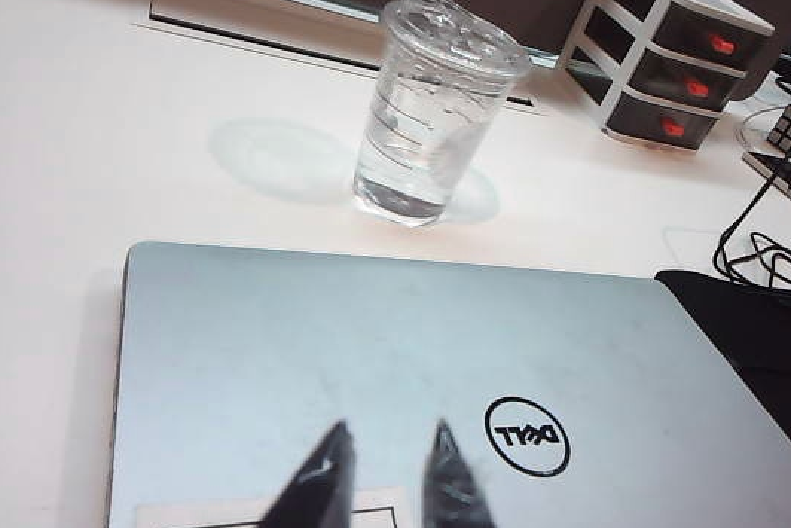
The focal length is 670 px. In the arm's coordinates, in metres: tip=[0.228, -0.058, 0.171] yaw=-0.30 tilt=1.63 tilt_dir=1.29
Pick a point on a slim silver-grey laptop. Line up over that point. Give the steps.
Slim silver-grey laptop: pixel (592, 408)
Spot straight below the gripper: below the image
Gap right in the image ≈ 0.119 m
Gap up in the image ≈ 0.173 m
Image right, in the arm's axes = (cos(yaw), sin(yaw)) = (cos(-0.30), sin(-0.30)) = (0.955, -0.296)
Image up, in the arm's axes = (-sin(yaw), cos(yaw)) = (0.296, 0.955)
Move = gap right × image right + gap up × image up = 0.119 × (0.955, -0.296) + 0.173 × (0.296, 0.955) = (0.165, 0.130) m
Goal = tip + move = (0.228, -0.058) + (0.165, 0.130) = (0.393, 0.072) m
Length of the move = √(0.165² + 0.130²) = 0.210 m
Lined up before the move (within 0.02 m)? 0.210 ≥ 0.02, so no
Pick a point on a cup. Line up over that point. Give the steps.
Cup: pixel (451, 69)
Spot straight below the gripper: below the image
Gap right in the image ≈ 0.012 m
Gap up in the image ≈ 0.286 m
Image right, in the arm's axes = (cos(yaw), sin(yaw)) = (cos(-0.30), sin(-0.30)) = (0.955, -0.296)
Image up, in the arm's axes = (-sin(yaw), cos(yaw)) = (0.296, 0.955)
Move = gap right × image right + gap up × image up = 0.012 × (0.955, -0.296) + 0.286 × (0.296, 0.955) = (0.096, 0.270) m
Goal = tip + move = (0.228, -0.058) + (0.096, 0.270) = (0.324, 0.212) m
Length of the move = √(0.096² + 0.270²) = 0.287 m
Lined up before the move (within 0.02 m)? 0.287 ≥ 0.02, so no
